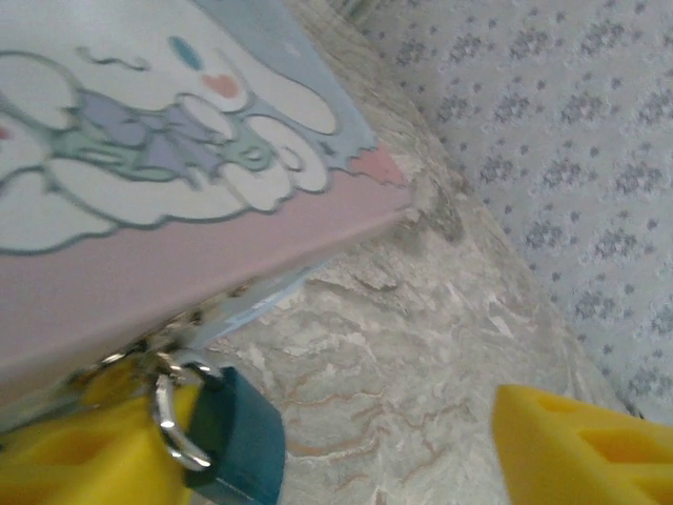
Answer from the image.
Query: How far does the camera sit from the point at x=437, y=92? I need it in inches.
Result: 25.1 in.
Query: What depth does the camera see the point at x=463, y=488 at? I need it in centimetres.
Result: 18.8 cm from the camera.
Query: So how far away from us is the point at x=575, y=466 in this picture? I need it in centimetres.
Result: The point at x=575, y=466 sits about 6.1 cm away.
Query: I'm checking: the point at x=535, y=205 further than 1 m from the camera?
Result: no
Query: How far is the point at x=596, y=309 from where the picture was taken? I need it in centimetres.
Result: Approximately 55.8 cm.
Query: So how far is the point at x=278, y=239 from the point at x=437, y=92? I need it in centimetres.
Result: It's about 64.2 cm.
